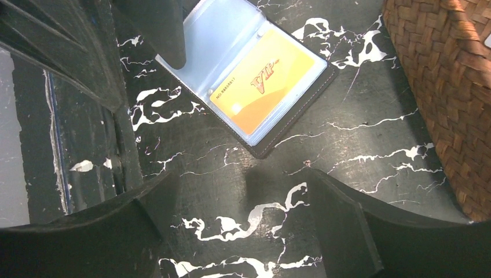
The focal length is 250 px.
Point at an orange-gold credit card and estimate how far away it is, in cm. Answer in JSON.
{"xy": [271, 69], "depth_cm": 22.2}
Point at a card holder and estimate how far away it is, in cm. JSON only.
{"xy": [255, 76], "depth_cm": 22.5}
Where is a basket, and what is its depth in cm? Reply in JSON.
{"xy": [439, 29], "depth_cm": 14.4}
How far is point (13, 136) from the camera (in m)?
0.304
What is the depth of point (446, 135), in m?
0.170
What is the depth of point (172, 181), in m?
0.134
